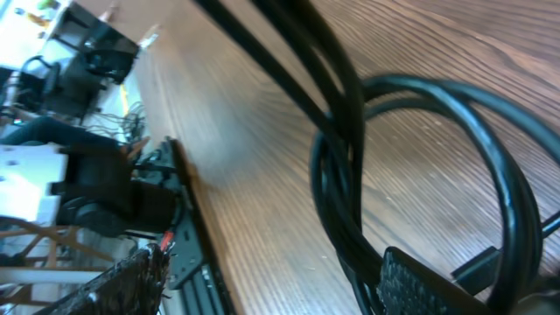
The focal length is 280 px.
Tell me the distance between the camera and the surface at (x=57, y=82). Answer in a sentence. The surface at (x=57, y=82) lies at roughly 3.00 meters from the camera.
Which lies at a shorter distance from the camera: the surface at (x=18, y=50) or the surface at (x=172, y=255)? Answer in a sentence. Between the surface at (x=18, y=50) and the surface at (x=172, y=255), the one more in the foreground is the surface at (x=172, y=255).
What is the depth value of the surface at (x=53, y=103)? Answer in a sentence. The image puts the surface at (x=53, y=103) at a depth of 3.03 meters.
From this vantage point, how far off is the surface at (x=124, y=75)? Answer in a sentence. The surface at (x=124, y=75) is at a depth of 3.17 meters.
Quick sanity check: the surface at (x=18, y=31) more than 1 meter out from the camera? Reply YES or NO. YES
More than 6 meters between the camera and the surface at (x=63, y=101)? Reply YES or NO. NO
